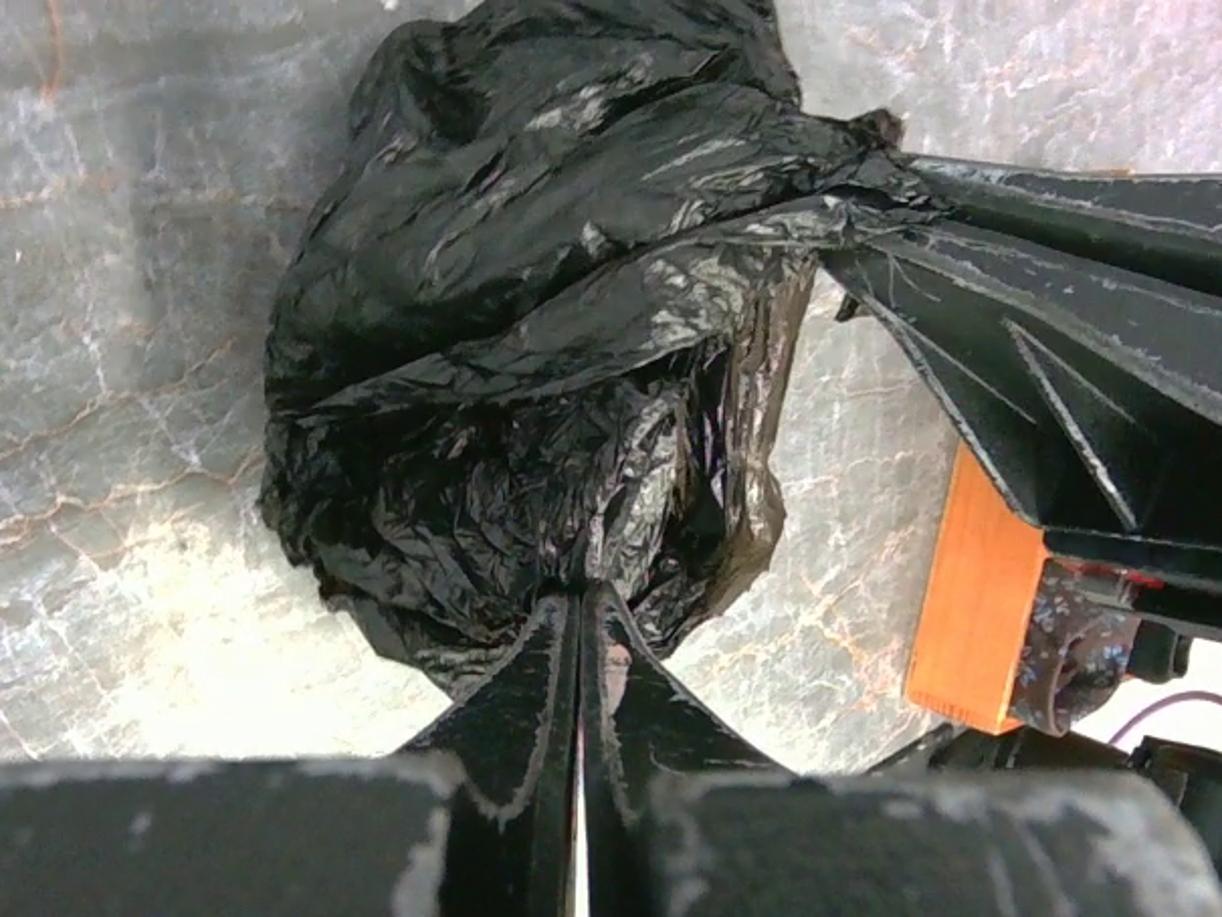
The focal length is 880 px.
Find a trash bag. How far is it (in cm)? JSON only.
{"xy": [580, 213], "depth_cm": 13.4}
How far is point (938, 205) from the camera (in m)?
0.14
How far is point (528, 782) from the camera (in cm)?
6.8
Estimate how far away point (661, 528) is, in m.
0.15
